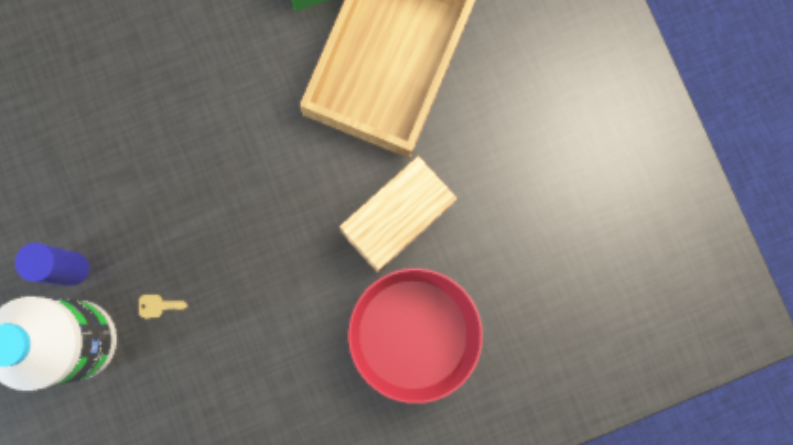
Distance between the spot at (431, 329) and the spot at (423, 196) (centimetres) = 12
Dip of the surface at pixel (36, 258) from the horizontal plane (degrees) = 1
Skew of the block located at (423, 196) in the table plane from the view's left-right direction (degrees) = 42
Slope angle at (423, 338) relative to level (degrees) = 0
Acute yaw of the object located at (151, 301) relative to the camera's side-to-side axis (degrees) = 2
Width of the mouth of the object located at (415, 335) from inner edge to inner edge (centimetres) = 11
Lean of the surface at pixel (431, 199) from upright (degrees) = 90
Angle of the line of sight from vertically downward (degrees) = 7
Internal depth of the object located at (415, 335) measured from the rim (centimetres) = 4
